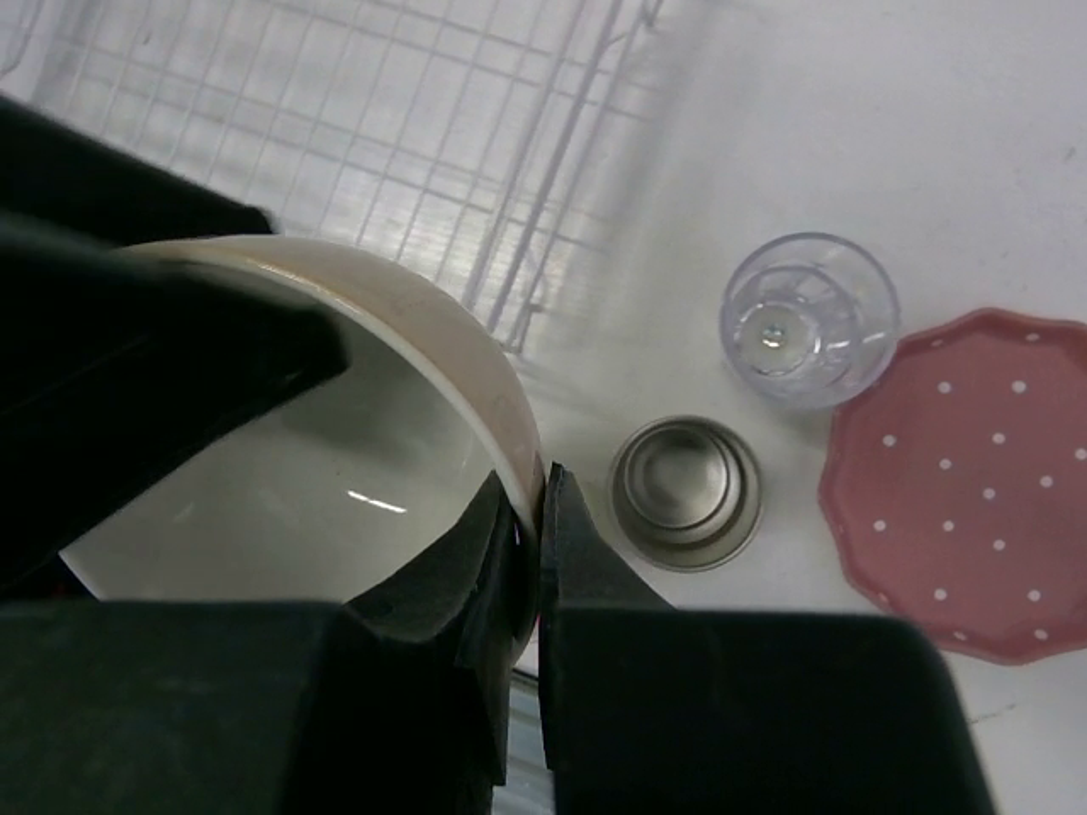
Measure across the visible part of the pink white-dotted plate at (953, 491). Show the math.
True size ≈ 18.5 cm
Edges: (953, 323), (953, 649)
Size in pixels = 649 - 323 = 326 px
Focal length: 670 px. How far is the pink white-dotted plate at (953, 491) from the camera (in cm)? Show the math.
Distance = focal length × true size / size in pixels = 670 × 18.5 / 326 = 38.0 cm
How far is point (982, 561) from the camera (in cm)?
38.2
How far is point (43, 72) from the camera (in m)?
0.466
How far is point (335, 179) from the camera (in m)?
0.441
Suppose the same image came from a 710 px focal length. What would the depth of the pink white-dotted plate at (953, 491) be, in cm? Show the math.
Distance = focal length × true size / size in pixels = 710 × 18.5 / 326 = 40.3 cm
